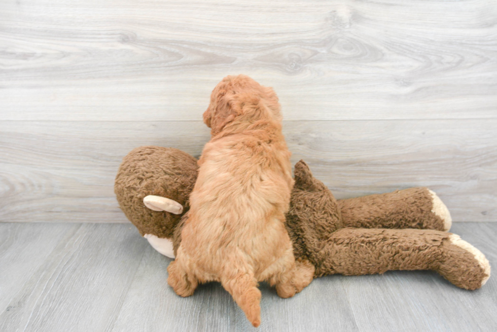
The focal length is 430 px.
**Question:** longest dimension the brown teddy bear plush
(in cm) Just the number.
**Answer:** 54.0

**Question:** Checking: how far is the brown teddy bear plush from my camera right now? (in cm) Just the number.
**Answer:** 62.6

